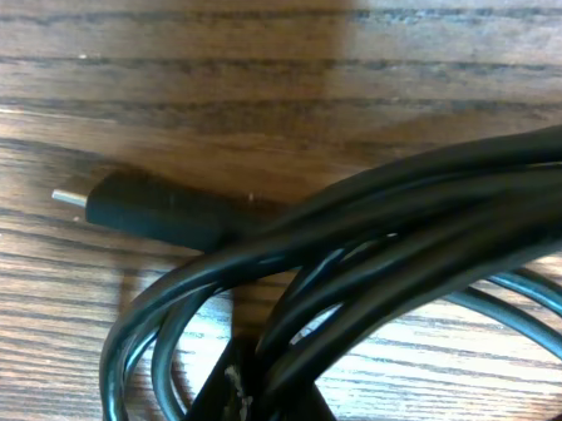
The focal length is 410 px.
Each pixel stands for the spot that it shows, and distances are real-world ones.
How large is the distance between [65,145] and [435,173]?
0.07 metres

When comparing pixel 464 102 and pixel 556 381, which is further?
pixel 556 381

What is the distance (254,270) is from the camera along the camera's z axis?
0.07 meters

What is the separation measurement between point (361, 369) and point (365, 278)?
4.5cm

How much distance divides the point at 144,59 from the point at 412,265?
0.179 feet

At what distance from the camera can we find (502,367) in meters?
0.10

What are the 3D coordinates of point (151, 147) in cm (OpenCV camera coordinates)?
(-2.4, -1.2, 7.5)

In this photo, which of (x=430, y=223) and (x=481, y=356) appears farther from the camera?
(x=481, y=356)

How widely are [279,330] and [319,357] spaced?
0.01m

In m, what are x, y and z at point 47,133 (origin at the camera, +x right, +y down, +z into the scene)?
(-0.043, -0.014, 0.073)

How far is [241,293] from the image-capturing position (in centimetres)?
8.7

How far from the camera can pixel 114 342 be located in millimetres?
87

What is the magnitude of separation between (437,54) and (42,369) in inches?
4.47

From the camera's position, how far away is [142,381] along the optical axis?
0.10m

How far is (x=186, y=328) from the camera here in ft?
0.30

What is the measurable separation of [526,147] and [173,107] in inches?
2.31

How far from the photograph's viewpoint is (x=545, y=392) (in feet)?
0.34

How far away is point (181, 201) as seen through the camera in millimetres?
76

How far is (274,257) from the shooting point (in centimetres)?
7.0

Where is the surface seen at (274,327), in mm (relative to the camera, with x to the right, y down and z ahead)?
(-1, 22, 77)

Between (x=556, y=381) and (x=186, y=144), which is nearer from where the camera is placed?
(x=186, y=144)
